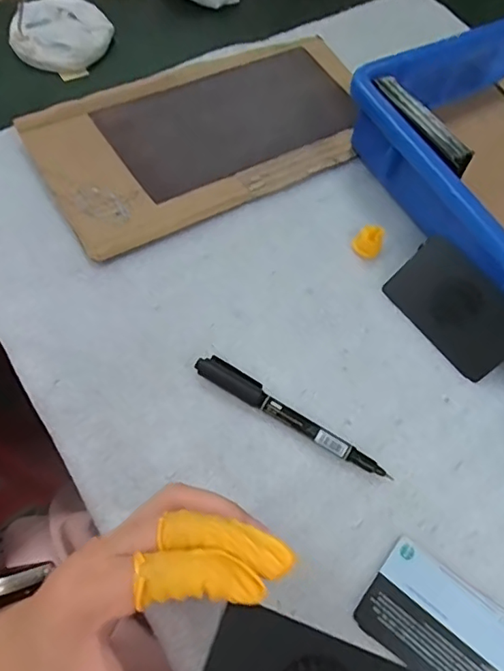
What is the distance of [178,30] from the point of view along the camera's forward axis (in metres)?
0.474

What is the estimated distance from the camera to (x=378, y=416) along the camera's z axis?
0.339 m

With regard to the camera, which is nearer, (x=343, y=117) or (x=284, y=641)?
(x=284, y=641)

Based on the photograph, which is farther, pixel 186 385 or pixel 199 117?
pixel 199 117

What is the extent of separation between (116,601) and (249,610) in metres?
0.051

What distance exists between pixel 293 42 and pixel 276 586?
43.1cm

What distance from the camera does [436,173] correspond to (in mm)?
351

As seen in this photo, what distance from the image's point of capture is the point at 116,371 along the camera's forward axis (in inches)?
13.23

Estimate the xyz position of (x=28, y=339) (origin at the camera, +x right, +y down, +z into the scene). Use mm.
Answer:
(-140, 2, 337)

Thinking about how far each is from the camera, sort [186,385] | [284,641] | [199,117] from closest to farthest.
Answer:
[284,641] → [186,385] → [199,117]

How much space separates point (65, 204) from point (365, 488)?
0.278 m

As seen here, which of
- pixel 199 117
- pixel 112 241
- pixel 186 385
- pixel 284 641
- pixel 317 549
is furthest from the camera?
pixel 199 117

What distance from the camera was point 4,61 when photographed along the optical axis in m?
0.431

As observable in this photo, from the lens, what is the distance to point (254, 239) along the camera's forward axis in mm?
386

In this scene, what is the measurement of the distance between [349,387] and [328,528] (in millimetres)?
88

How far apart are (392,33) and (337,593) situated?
47.3cm

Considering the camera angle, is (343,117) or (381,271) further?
(343,117)

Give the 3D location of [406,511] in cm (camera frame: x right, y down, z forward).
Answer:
(9.0, 10.3, 31.3)

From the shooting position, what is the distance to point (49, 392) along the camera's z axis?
326mm

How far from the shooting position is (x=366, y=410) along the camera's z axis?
1.115 feet

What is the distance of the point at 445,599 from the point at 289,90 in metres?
0.387

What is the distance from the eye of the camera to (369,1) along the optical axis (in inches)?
20.10

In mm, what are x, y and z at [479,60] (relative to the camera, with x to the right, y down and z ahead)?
(184, -222, 433)
